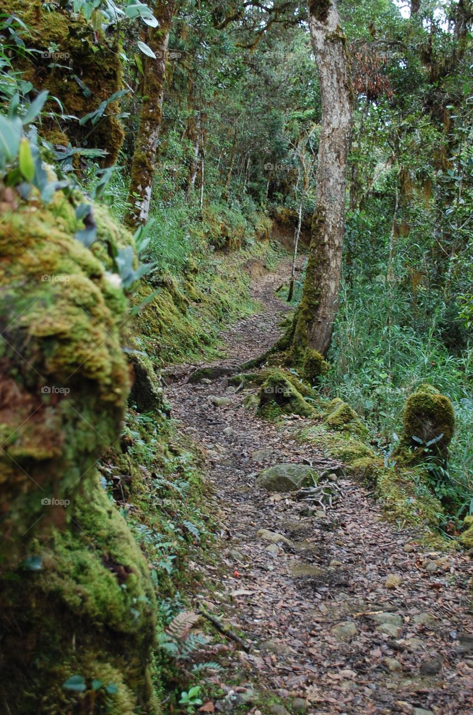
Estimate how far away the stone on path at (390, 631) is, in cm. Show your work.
Endpoints: (377, 626), (398, 634)
Real size ≈ 14.3 cm
Size in pixels = √((398 - 377)² + (634 - 626)²) = 22 px
Focal length ≈ 510 px
Distance = focal length × real size / size in pixels = 510 × 14.3 / 22 = 331.5 cm
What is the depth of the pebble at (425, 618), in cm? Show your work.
Endpoints: (412, 617), (435, 621)
Real size ≈ 15.2 cm
Size in pixels = √((435 - 412)² + (621 - 617)²) = 23 px
Distance = focal length × real size / size in pixels = 510 × 15.2 / 23 = 337.0 cm
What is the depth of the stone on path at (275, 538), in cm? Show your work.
Endpoints: (257, 532), (294, 545)
Real size ≈ 32.6 cm
Size in pixels = √((294 - 257)² + (545 - 532)²) = 39 px
Distance = focal length × real size / size in pixels = 510 × 32.6 / 39 = 426.3 cm
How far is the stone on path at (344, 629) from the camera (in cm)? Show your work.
Endpoints: (331, 630), (357, 631)
Real size ≈ 16.5 cm
Size in pixels = √((357 - 331)² + (631 - 630)²) = 26 px
Distance = focal length × real size / size in pixels = 510 × 16.5 / 26 = 323.7 cm
